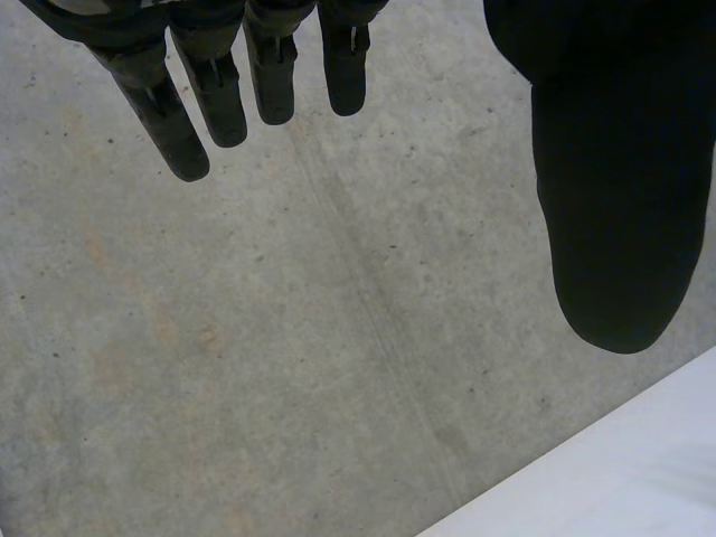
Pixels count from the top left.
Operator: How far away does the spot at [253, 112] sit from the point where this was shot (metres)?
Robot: About 0.717 m.
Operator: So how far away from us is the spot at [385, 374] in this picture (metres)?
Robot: Roughly 0.705 m.
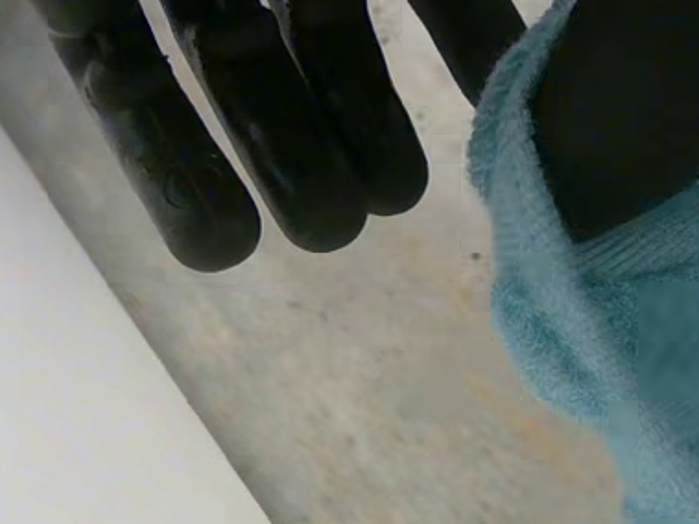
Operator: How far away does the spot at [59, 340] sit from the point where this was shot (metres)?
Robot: About 0.622 m.
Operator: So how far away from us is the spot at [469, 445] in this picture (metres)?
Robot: Roughly 0.575 m.
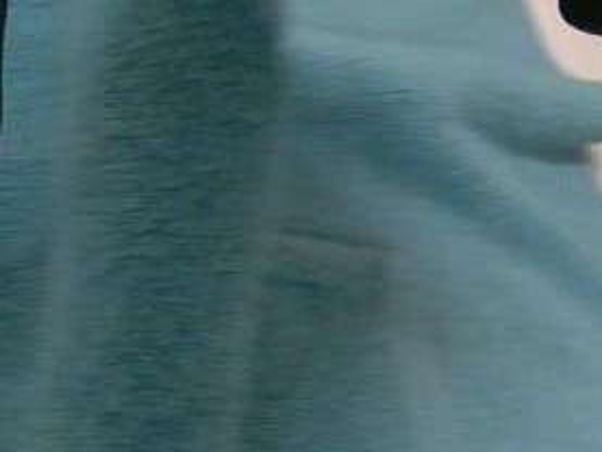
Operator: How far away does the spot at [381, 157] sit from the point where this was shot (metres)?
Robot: About 0.335 m.
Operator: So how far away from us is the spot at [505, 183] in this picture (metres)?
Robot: Roughly 0.363 m.
